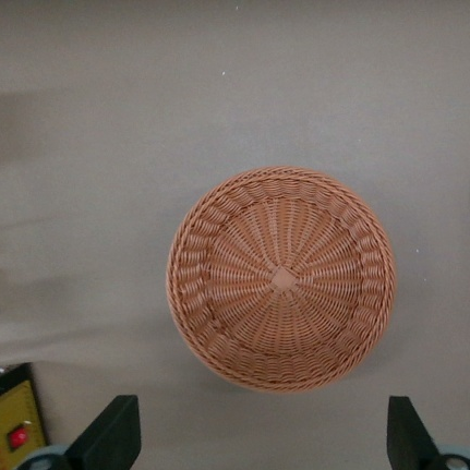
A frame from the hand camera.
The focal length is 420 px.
gripper advance needed to reach the basket @ (280, 278): 41.7 centimetres
